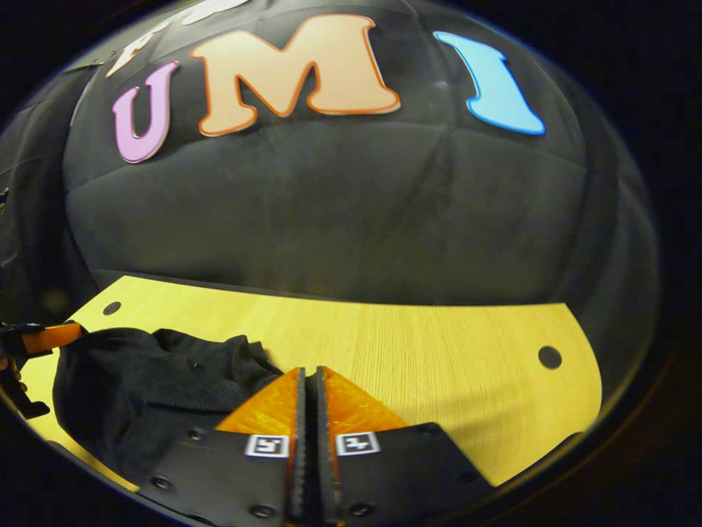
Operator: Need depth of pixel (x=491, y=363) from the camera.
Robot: I'd estimate 27.0 centimeters.
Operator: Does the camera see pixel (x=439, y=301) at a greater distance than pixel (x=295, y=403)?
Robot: Yep.
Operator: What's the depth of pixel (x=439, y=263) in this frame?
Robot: 39.7 centimeters or so.
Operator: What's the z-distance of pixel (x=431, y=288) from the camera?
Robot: 42.3 centimeters or so.
